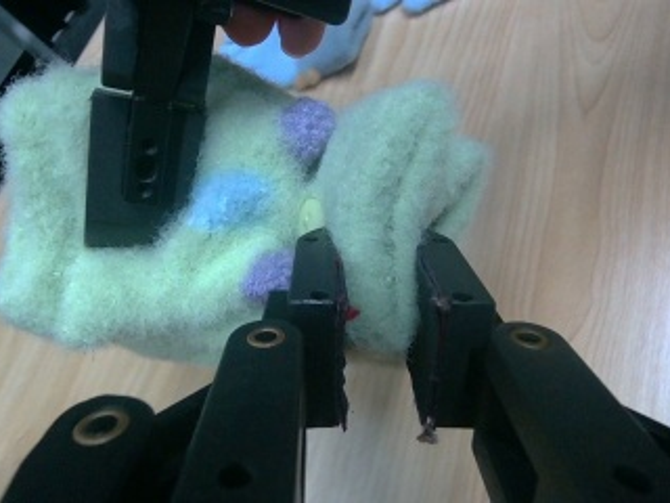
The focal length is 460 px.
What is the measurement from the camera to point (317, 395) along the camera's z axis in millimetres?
76

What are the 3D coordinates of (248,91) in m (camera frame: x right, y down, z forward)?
(-0.020, -0.037, 0.104)

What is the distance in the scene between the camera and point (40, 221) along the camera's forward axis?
11.7 centimetres

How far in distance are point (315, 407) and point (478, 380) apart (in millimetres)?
28

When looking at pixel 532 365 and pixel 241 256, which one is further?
pixel 241 256

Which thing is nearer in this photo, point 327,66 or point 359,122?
point 359,122

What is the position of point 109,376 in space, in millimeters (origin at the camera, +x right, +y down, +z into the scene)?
(-137, 76, 273)

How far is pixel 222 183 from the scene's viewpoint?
0.10 m

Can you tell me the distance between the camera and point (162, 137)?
85 millimetres

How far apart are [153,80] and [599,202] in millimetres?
195

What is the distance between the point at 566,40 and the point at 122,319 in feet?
0.85

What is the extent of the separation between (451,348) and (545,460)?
2.5 cm

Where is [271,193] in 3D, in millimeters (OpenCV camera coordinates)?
(-14, -13, 99)

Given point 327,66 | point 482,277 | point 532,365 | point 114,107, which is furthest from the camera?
point 327,66

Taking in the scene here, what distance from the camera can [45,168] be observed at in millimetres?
116

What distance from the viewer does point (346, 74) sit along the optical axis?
30.1 centimetres

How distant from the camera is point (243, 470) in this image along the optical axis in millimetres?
45

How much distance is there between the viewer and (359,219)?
9.4cm

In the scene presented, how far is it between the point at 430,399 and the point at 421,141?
51 millimetres

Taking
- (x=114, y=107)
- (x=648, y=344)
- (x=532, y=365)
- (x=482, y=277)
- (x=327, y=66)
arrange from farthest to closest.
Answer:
(x=327, y=66)
(x=482, y=277)
(x=648, y=344)
(x=114, y=107)
(x=532, y=365)

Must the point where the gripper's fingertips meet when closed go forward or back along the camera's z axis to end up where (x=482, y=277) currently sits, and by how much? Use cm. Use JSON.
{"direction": "forward", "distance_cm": 9.7}

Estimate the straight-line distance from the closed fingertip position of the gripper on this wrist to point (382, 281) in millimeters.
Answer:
21

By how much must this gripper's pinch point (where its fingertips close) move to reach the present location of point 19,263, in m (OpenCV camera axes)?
(-0.090, -0.005, 0.003)

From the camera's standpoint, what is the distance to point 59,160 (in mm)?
116

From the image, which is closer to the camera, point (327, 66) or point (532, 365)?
point (532, 365)

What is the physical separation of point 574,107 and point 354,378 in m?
0.17

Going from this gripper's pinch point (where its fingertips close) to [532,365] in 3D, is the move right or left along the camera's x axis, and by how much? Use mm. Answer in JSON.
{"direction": "right", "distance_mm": 20}
